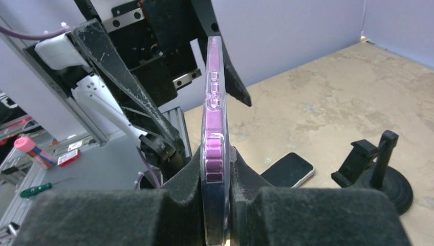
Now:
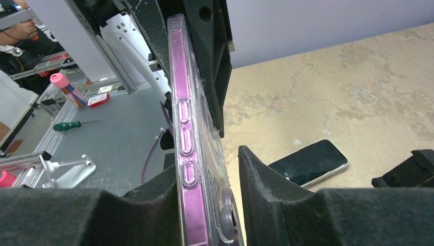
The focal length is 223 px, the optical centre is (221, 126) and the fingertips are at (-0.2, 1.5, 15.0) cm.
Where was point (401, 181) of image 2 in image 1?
[352, 170]
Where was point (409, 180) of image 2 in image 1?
[357, 168]
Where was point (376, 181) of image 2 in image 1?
[335, 175]
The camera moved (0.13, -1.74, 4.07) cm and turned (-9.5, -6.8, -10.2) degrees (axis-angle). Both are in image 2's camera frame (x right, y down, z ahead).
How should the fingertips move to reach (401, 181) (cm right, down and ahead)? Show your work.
In image 1: (352, 170)
Lens distortion: small
With the camera's turn undone = (352, 170) rotated by (9.5, 6.8, 10.2) degrees = (378, 160)
Parallax in x = 378 − 401 = -23 px
Pixels from centre = 378 − 221 = 157 px
Depth = (focal length × move right − pixels from centre × move ahead) / parallax = (223 × 0.13 − 157 × 4.07) / (-23) = (28.99 − 638.99) / (-23) = -610 / (-23) = 26.5 cm
Right of the camera ≈ 21.8 cm
Down from the camera ≈ 6.6 cm
Offset = (right, down, depth) − fingertips = (21.8, 6.6, 26.5) − (-0.2, 1.5, 15.0) = (22.0, 5.1, 11.5) cm
Between the fingers? no
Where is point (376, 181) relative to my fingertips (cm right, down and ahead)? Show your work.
In image 1: (335, 175)
Lens distortion: small
With the camera's turn undone = (335, 175) rotated by (9.5, 6.8, 10.2) degrees = (358, 162)
Parallax in y = 162 − 181 = -19 px
Pixels from centre = 162 − 126 = 36 px
Depth = (focal length × move down − pixels from centre × move ahead) / parallax = (223 × (-1.74) − 36 × 4.07) / (-19) = (-388.02 − 146.52) / (-19) = -534.54 / (-19) = 28.1 cm
Right of the camera ≈ 19.9 cm
Down from the camera ≈ 7.0 cm
Offset = (right, down, depth) − fingertips = (19.9, 7.0, 28.1) − (-0.2, 1.5, 15.0) = (20.1, 5.5, 13.1) cm
Between the fingers? no
